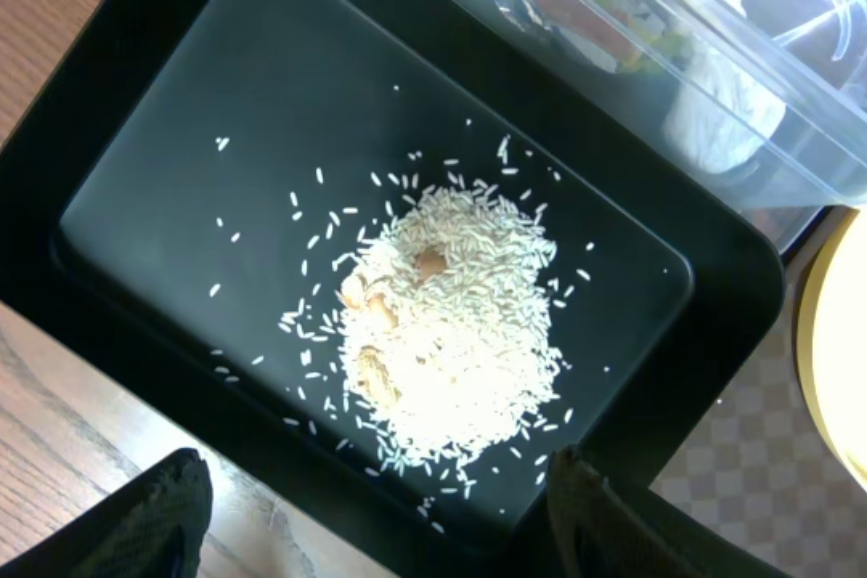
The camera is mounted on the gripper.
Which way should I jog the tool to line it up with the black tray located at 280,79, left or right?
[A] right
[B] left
[B] left
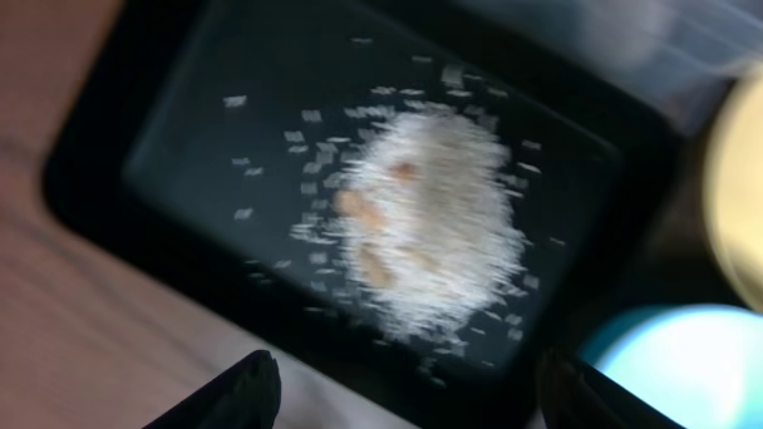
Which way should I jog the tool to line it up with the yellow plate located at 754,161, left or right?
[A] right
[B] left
[A] right
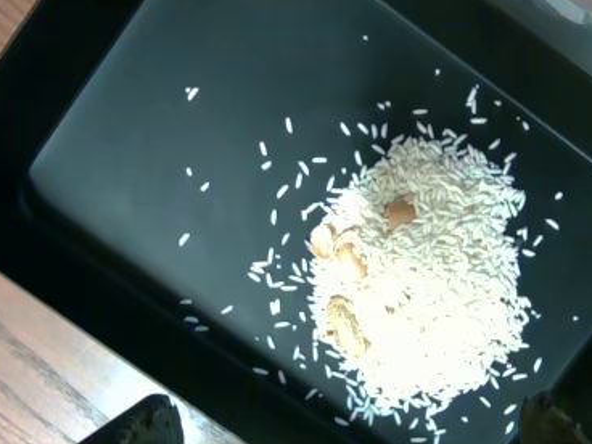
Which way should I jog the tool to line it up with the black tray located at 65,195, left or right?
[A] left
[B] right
[A] left
